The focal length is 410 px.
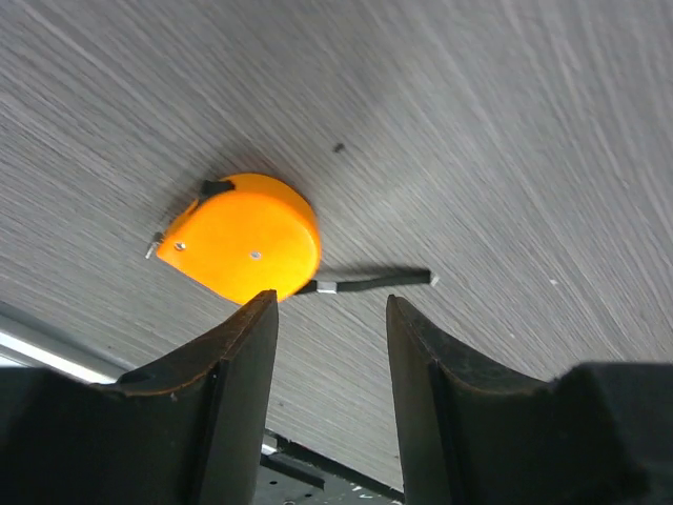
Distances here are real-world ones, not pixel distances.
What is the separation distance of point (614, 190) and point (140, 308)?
0.246 metres

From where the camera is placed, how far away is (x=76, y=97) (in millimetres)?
151

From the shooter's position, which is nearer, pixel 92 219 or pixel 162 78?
pixel 162 78

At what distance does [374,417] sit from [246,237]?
193mm

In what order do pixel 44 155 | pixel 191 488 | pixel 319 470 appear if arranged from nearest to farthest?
pixel 191 488, pixel 44 155, pixel 319 470

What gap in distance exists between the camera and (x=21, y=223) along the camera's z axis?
0.593 ft

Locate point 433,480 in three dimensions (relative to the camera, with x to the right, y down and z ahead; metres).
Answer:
(0.019, 0.044, 0.079)

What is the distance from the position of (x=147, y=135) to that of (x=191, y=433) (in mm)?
134

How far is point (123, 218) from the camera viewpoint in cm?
18.3

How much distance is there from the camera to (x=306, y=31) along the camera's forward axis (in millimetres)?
144

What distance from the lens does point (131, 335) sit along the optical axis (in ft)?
0.751

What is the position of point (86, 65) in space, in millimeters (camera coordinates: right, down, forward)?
(-89, -67, 145)

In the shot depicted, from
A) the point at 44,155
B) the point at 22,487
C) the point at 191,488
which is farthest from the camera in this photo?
the point at 44,155

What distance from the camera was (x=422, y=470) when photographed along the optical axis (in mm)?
89

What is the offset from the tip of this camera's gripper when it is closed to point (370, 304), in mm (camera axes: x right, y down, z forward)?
(21, 11, 79)

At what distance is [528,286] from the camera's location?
230 millimetres

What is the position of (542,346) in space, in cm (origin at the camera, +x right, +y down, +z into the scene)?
(13.3, 6.0, 26.5)

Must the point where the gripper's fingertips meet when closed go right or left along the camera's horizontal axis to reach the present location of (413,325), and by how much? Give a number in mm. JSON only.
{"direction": "right", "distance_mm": 23}

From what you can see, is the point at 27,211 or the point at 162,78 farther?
the point at 27,211

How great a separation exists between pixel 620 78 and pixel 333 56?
0.115 metres

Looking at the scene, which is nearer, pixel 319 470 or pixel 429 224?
pixel 429 224

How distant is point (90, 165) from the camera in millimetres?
167

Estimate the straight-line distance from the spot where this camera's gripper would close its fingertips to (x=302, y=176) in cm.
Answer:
5.9

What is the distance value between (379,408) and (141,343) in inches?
6.50

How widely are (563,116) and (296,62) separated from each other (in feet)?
0.367

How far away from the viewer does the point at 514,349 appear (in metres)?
0.265

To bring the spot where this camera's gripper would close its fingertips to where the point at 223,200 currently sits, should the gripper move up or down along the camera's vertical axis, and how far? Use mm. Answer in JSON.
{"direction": "up", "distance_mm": 38}
